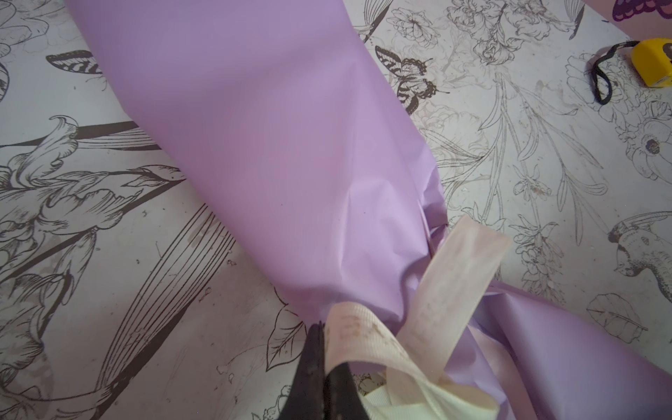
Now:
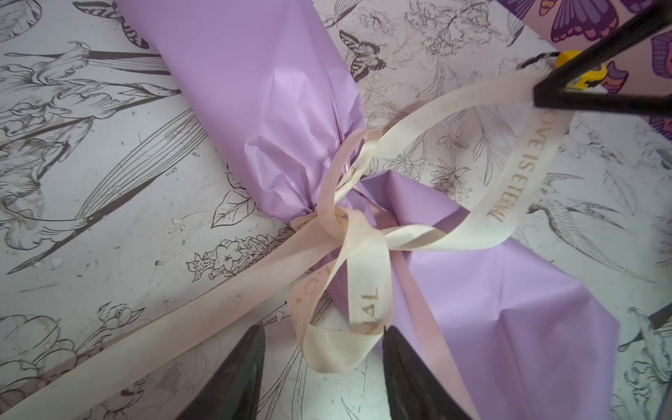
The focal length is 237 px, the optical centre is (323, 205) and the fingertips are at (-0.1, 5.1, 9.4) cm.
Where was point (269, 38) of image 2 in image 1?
[334, 137]
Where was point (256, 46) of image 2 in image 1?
[318, 152]
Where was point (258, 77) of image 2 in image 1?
[329, 202]
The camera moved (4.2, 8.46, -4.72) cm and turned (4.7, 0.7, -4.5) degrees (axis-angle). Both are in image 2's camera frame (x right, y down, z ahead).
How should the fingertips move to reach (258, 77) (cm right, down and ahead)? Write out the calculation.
Match in image 1: (329, 202)
Lens distortion: small
Without the rotation = (329, 202) rotated by (-4.7, -0.7, 4.5) degrees = (326, 222)
Disparity in y = 222 - 77 = 145 px
Pixels from centre = 222 - 205 = 17 px
Depth = (focal length * move down - pixels from centre * move ahead) / disparity = (237 * 8.46 - 17 * (-4.72)) / 145 = (2005.02 - (-80.24)) / 145 = 2085.26 / 145 = 14.4 cm
Right of the camera: about -3.9 cm
Down from the camera: about -7.3 cm
Offset = (right, down, depth) - fingertips = (-3.9, -7.3, 14.4) - (-0.1, 5.1, 9.4) = (-3.8, -12.4, 5.0) cm
Between the fingers? no
